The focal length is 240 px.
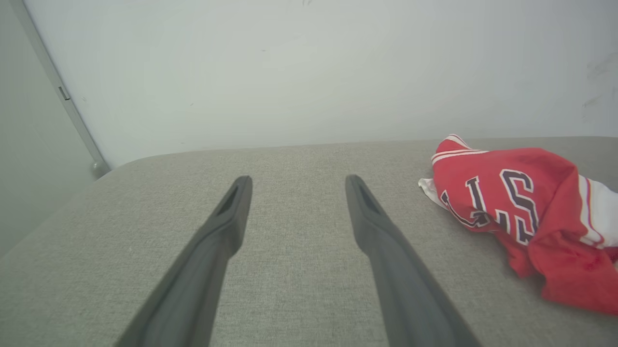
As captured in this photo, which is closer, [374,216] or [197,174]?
[374,216]

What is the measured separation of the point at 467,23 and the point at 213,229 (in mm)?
670

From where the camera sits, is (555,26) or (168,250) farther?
(555,26)

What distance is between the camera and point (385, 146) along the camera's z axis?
0.432m

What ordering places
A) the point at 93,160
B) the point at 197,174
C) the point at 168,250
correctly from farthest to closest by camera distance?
the point at 93,160 > the point at 197,174 > the point at 168,250

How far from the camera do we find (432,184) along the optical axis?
30.3 cm

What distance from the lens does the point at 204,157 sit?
1.460 feet

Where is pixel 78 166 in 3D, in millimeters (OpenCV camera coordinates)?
(-649, 1, 652)

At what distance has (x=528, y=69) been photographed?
1.798 ft

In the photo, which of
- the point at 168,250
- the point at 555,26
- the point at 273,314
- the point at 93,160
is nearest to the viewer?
the point at 273,314

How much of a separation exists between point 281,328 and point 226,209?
14.2cm

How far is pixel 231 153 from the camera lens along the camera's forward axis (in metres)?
0.453

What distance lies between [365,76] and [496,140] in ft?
1.009

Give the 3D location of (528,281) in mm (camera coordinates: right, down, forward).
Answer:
(191, 100, 192)

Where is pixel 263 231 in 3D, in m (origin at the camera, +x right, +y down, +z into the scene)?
(-0.047, 0.071, 0.260)

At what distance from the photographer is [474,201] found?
212 millimetres

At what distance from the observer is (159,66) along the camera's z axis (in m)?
0.576

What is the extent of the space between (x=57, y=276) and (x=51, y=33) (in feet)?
2.137

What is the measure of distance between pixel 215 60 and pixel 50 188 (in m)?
0.528

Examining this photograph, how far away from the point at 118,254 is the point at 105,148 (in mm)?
637

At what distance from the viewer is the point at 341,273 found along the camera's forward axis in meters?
0.212

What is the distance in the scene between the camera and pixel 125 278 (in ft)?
0.728

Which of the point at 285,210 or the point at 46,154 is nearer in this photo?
the point at 285,210
